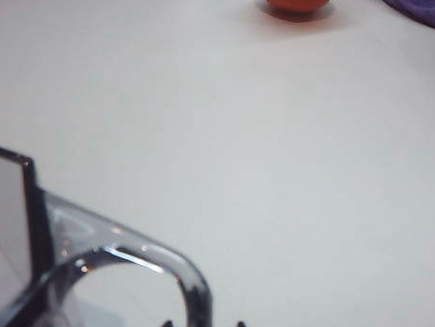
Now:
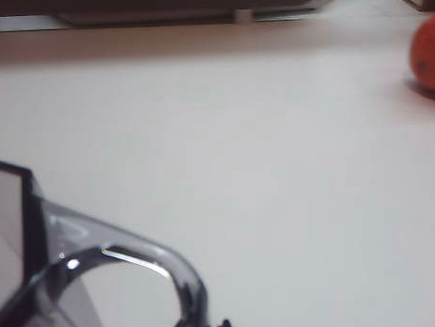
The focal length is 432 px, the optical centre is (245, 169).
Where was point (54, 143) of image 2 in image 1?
out of view
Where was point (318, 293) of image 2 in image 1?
[145, 218]
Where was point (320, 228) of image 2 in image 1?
[154, 154]
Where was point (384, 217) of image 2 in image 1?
[222, 136]
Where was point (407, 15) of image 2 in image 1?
out of view
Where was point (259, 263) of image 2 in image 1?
[81, 198]
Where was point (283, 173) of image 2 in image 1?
[118, 102]
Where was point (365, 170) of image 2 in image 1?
[208, 92]
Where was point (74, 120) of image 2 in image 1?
out of view
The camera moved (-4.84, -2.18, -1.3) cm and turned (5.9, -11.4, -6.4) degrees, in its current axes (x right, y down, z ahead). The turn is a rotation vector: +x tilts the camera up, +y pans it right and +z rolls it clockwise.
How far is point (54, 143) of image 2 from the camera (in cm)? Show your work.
Same point in image 1: out of view, so can't triangulate
Depth by eye ≈ 33.5 cm
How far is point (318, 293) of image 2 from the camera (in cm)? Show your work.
Same point in image 1: (145, 218)
Lens distortion: small
Corrected for the turn = (145, 218) rotated by (-5.9, 11.4, 6.4) degrees = (224, 255)
Disparity in x = 224 − 318 = -94 px
Pixels from centre = 224 − 245 = -21 px
Depth = (focal length × move right − pixels from centre × move ahead) / disparity = (432 × (-4.84) − (-21) × (-1.3)) / (-94) = (-2090.88 − 27.3) / (-94) = -2118.18 / (-94) = 22.5 cm
